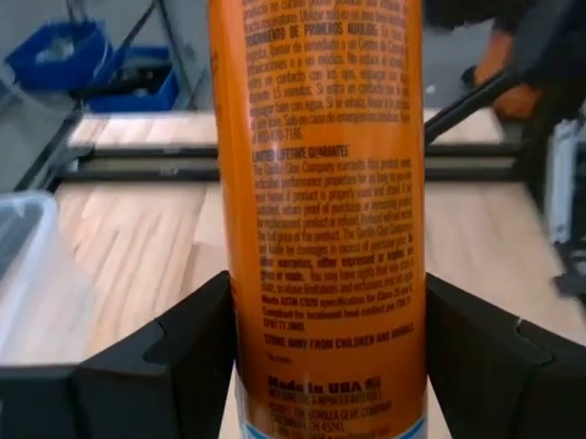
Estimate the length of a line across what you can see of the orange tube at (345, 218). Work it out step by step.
Actual size ≈ 4.2 cm
Edges: (226, 220), (422, 217)
Size in the image = √((422 - 226)² + (220 - 217)²) = 196 px
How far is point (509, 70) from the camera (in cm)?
45.6
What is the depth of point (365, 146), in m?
0.07
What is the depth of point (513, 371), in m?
0.06
